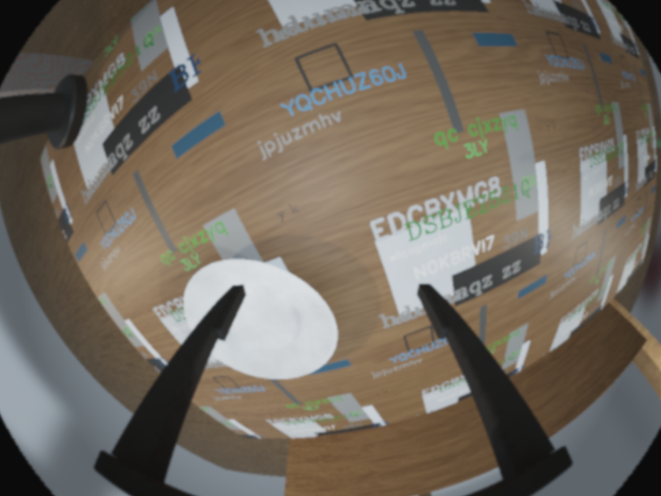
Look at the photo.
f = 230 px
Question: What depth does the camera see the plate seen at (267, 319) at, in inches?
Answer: about 7.9 in

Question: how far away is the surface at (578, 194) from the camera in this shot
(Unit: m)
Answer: about 0.146 m

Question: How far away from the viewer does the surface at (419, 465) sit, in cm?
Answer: about 33.0 cm

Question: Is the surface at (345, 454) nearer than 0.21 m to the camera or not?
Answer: no

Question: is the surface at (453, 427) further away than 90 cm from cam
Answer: no

